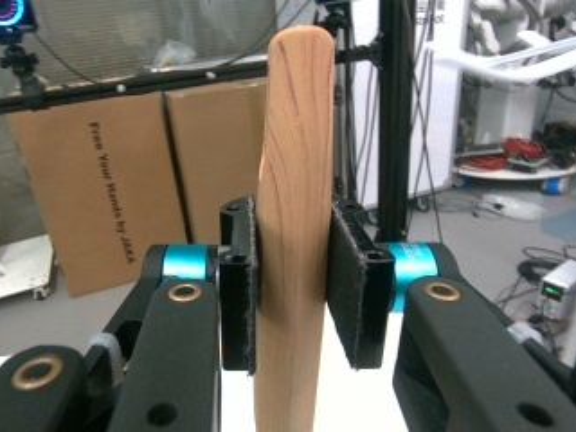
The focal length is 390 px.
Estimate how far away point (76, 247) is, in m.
1.846
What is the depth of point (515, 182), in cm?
259.4
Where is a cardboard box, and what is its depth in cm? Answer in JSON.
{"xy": [92, 144], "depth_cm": 171.3}
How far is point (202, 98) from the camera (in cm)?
170.6
